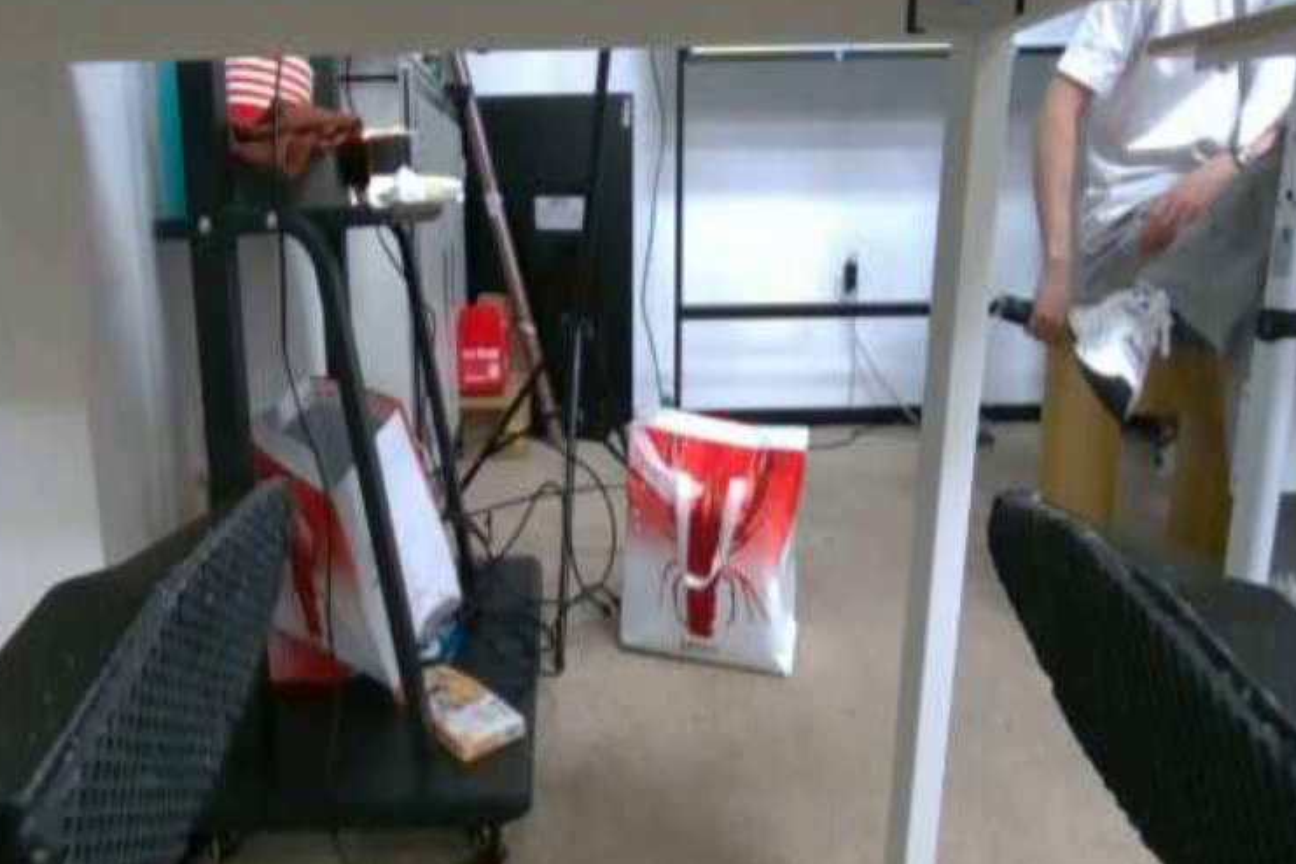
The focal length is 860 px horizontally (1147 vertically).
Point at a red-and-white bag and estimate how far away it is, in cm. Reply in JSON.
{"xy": [714, 543], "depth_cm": 140.4}
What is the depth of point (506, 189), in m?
2.813
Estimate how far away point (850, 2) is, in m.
0.663
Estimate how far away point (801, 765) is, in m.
1.214
